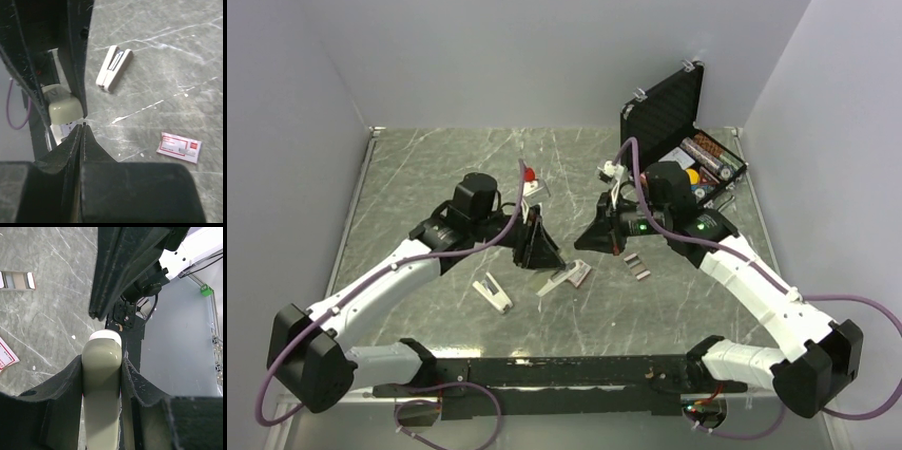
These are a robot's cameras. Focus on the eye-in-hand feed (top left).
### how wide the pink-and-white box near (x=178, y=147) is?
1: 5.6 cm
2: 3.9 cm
2

